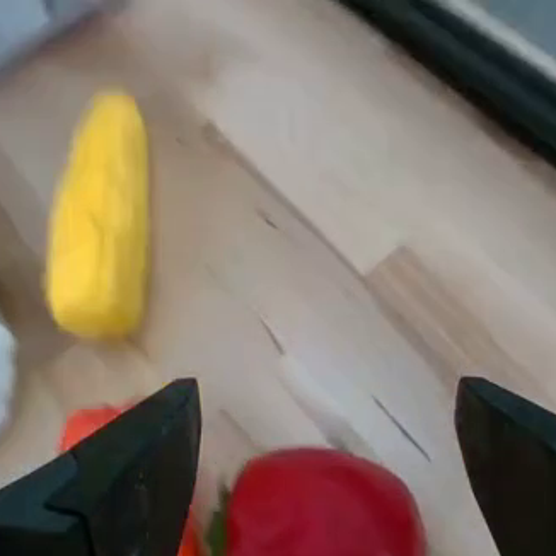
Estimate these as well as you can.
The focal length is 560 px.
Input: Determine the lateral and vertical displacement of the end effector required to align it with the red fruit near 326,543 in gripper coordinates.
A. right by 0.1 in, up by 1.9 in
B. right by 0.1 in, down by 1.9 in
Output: B
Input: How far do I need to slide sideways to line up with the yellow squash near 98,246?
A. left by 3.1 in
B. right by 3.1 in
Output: A
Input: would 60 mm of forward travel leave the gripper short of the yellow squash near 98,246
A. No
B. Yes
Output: B
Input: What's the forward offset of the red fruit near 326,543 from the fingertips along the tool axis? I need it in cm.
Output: 1.5 cm.
